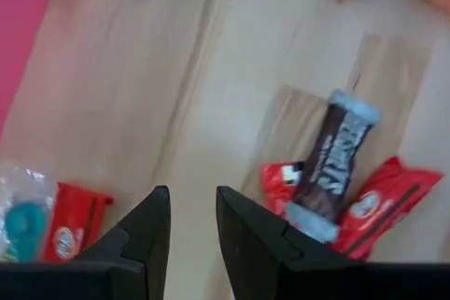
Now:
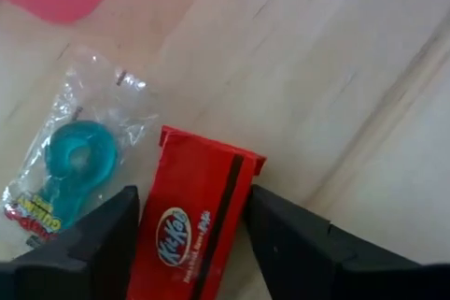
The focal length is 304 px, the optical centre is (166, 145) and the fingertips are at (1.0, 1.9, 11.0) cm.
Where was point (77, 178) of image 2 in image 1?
[25, 236]
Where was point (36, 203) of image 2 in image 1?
[6, 257]
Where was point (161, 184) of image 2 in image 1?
[57, 215]
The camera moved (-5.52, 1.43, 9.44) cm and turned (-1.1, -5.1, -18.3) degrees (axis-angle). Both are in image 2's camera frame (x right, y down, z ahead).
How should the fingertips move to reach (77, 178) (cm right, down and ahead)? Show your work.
In image 1: (25, 236)
Lens distortion: small
With the camera's turn undone = (25, 236) rotated by (1.1, 5.1, 18.3) degrees = (37, 184)
Parallax in x = 37 − 77 = -40 px
Pixels from centre = 37 − 166 = -129 px
Depth = (focal length × move right − pixels from centre × move ahead) / parallax = (304 × (-5.52) − (-129) × 9.44) / (-40) = (-1678.08 − (-1217.76)) / (-40) = -460.32 / (-40) = 11.5 cm
Right of the camera = (x − centre x) × depth / focal length = (77 − 166) × 11.5 / 304 = -3.4 cm
Down from the camera = (y − centre y) × depth / focal length = (178 − 145) × 11.5 / 304 = 1.2 cm
From the fingertips = (right, down, depth) − fingertips = (-3.4, 1.2, 11.5) − (1.0, 1.9, 11.0) = (-4.4, -0.7, 0.5) cm
Would the fingertips close on that exact spot? maybe
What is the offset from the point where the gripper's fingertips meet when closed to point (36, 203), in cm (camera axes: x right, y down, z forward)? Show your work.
In image 1: (6, 257)
Lens distortion: small, but the shift is too small to rely on once the turn is undone
Depth ≈ 11.1 cm
Right of the camera = (x − centre x) × depth / focal length = (36 − 166) × 11.1 / 304 = -4.7 cm
Down from the camera = (y − centre y) × depth / focal length = (203 − 145) × 11.1 / 304 = 2.1 cm
From the fingertips = (right, down, depth) − fingertips = (-4.7, 2.1, 11.1) − (1.0, 1.9, 11.0) = (-5.7, 0.2, 0.1) cm
Would the fingertips close on that exact spot? no
